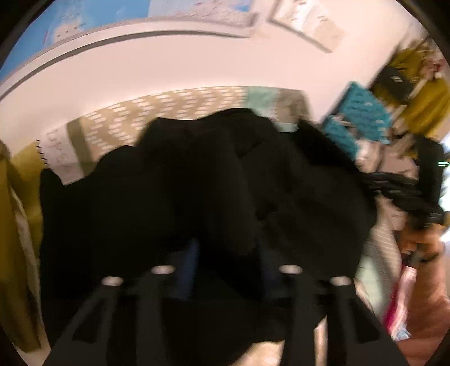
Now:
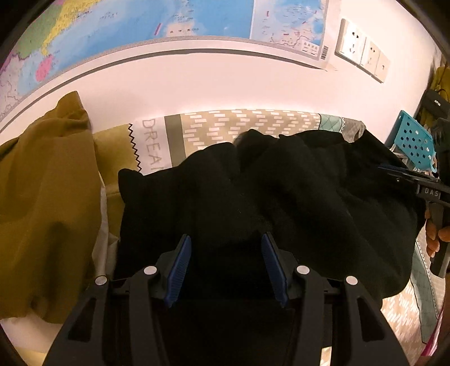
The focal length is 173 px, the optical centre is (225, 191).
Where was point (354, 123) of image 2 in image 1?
[291, 93]
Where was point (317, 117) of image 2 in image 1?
[242, 90]
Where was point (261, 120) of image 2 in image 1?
[168, 105]
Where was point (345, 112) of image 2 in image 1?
[279, 81]
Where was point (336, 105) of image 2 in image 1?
[267, 75]
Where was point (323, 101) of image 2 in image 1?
[249, 73]
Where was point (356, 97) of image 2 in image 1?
[295, 66]
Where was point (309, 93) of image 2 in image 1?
[230, 65]
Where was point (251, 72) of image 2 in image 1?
[153, 54]
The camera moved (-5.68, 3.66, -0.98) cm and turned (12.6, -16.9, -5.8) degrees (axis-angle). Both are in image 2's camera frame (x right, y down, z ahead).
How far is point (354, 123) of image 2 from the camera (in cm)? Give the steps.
In image 1: (291, 93)
Lens distortion: too large to triangulate
Estimated depth ~ 31.7 cm
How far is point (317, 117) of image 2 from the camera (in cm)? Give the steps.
In image 1: (242, 90)
Lens distortion: too large to triangulate
Estimated depth ~ 27.6 cm
